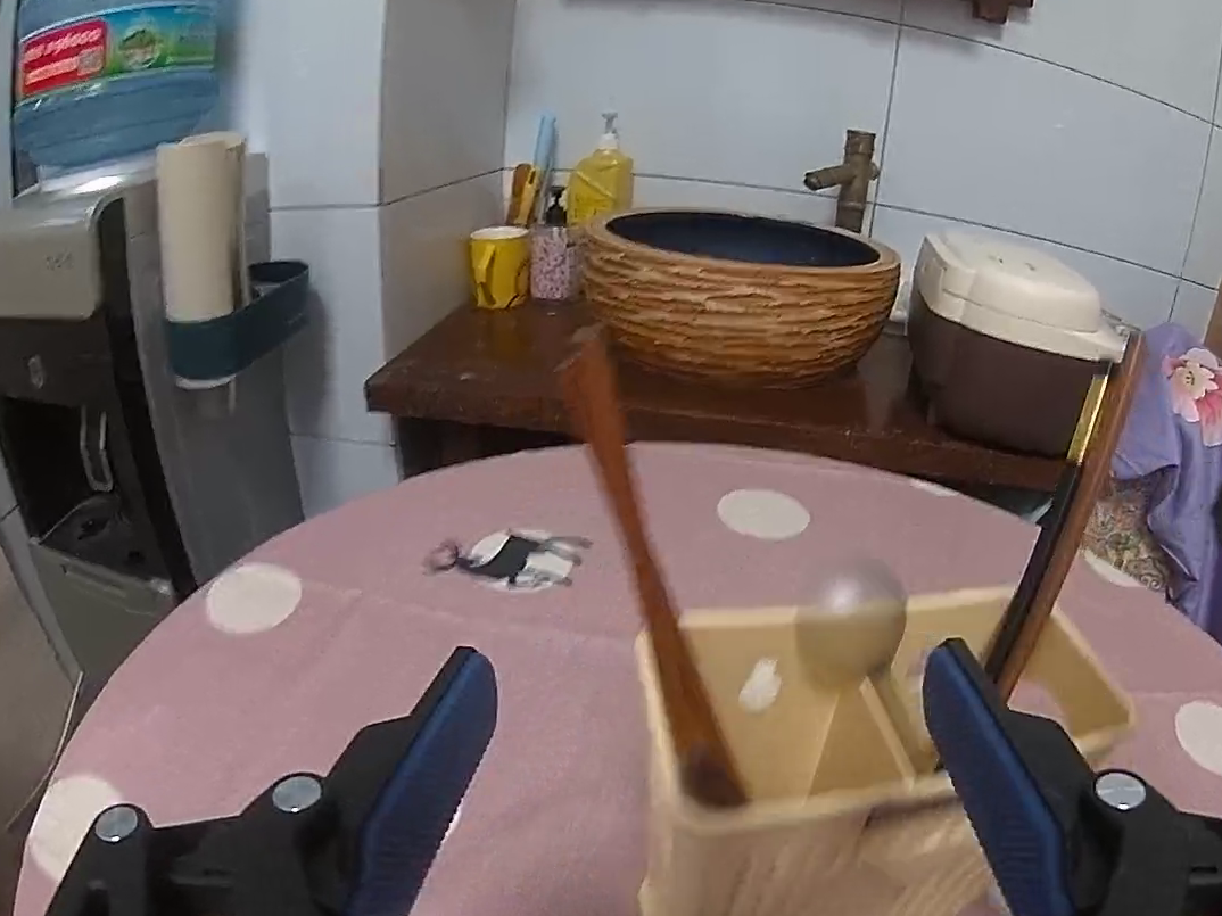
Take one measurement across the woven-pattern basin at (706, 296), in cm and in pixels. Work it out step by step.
Real size ≈ 33.4 cm
Opposite edges: (585, 282), (888, 315)
Size in pixels = sqrt((888 - 585)^2 + (315 - 282)^2) = 305 px
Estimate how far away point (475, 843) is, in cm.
26.8
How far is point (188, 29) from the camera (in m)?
0.442
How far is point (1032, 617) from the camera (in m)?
0.215
